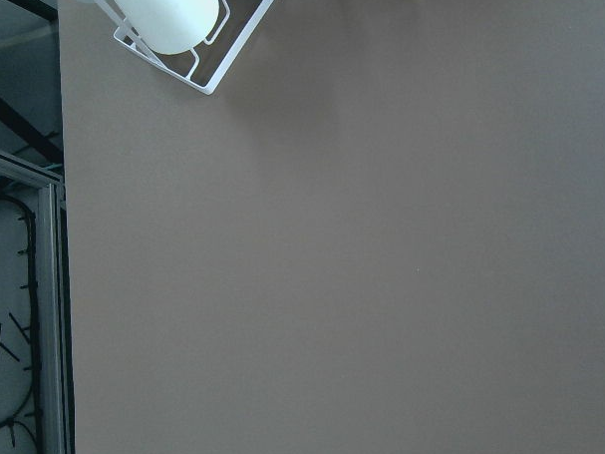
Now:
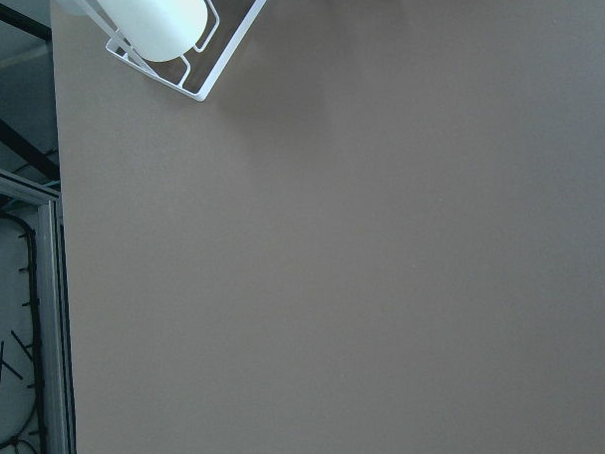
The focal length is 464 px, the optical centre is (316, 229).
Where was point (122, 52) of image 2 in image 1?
[129, 41]
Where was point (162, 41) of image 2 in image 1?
[173, 34]
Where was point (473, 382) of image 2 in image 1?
[473, 388]
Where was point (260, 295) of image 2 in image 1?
[263, 293]
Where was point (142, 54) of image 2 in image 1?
[151, 46]
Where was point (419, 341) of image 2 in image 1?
[420, 345]
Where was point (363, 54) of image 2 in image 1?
[374, 53]
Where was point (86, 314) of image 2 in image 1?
[87, 305]
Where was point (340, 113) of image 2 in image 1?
[349, 112]
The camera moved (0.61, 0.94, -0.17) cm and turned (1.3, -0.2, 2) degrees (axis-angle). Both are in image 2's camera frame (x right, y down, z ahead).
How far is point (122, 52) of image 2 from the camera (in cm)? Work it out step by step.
Match in image 1: (129, 41)
Lens distortion: small
Corrected for the turn = (129, 41) rotated by (-1.3, 0.2, -2) degrees = (126, 60)
Shift in y = 60 − 52 = 8 px, too small to triangulate
Depth by eye ≈ 51.4 cm
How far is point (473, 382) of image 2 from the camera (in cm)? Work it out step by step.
Match in image 1: (473, 388)
Lens distortion: small
Corrected for the turn = (473, 388) rotated by (-1.3, 0.2, -2) degrees = (482, 394)
Shift in y = 394 − 382 = 12 px
Pixels from centre = 394 − 229 = 165 px
Depth = (focal length × move down − pixels from centre × move ahead) ÷ shift = (464 × 0.94 − 165 × (-0.17)) ÷ 12 = (436.16 − (-28.05)) ÷ 12 = 464.21 ÷ 12 = 38.7 cm
